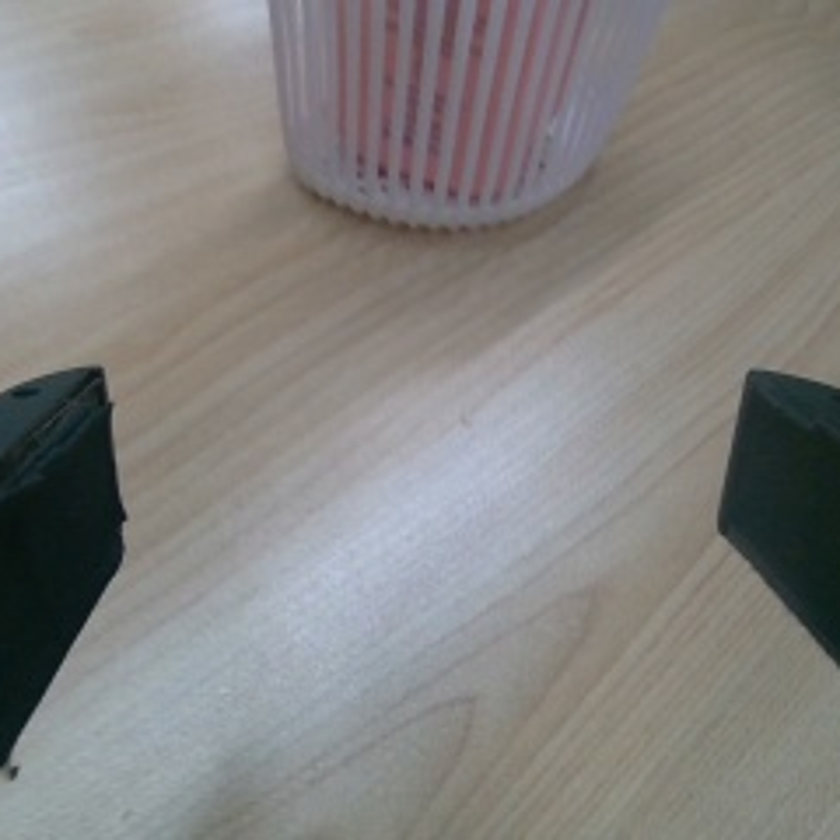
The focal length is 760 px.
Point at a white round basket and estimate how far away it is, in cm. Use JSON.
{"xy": [453, 96], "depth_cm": 20.1}
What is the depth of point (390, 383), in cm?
21.0
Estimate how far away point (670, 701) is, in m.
0.163
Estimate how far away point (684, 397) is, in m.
0.215
